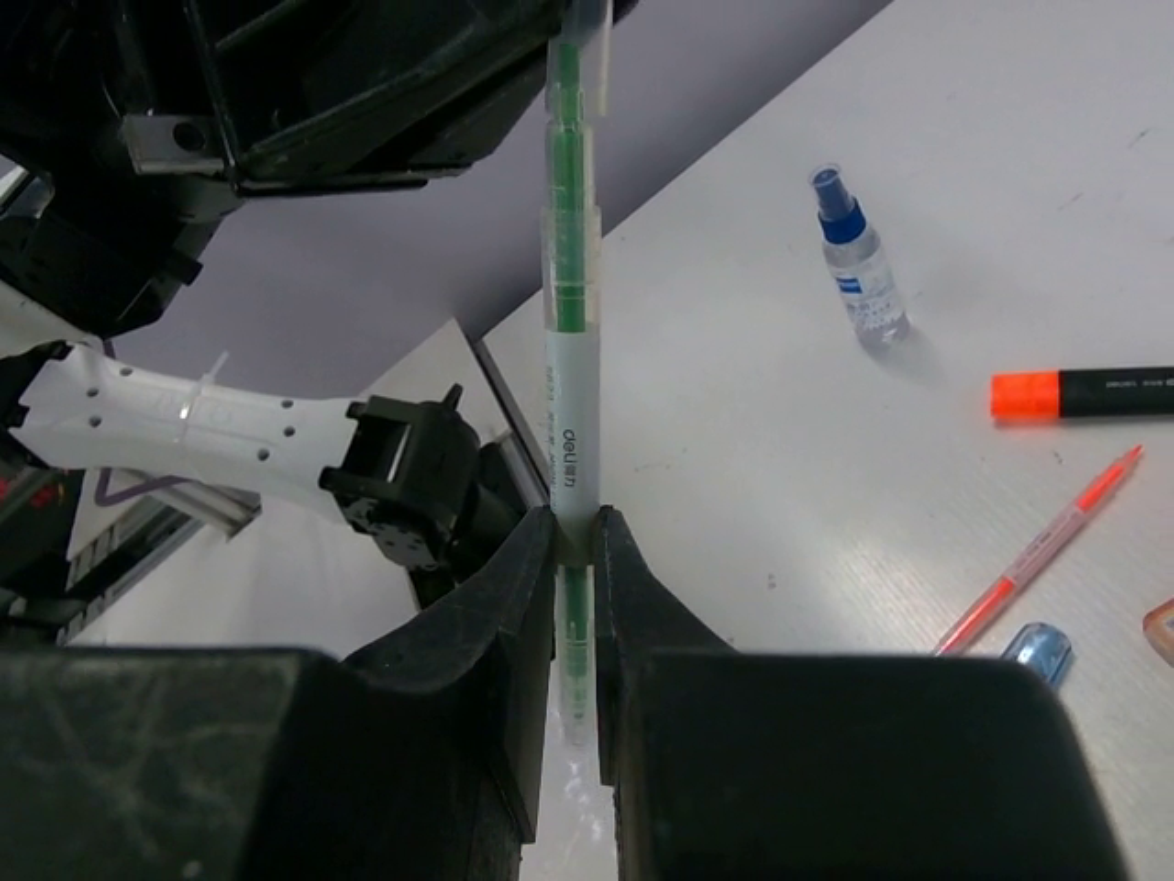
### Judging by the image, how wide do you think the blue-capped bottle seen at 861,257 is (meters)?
Looks like 0.031 m.

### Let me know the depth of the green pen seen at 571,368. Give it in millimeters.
Approximately 127 mm.

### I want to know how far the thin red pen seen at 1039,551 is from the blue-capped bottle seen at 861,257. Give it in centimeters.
roughly 17.6 cm

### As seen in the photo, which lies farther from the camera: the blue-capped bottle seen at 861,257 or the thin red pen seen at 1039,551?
Probably the blue-capped bottle.

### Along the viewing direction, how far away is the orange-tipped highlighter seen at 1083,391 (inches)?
14.1 in or so.

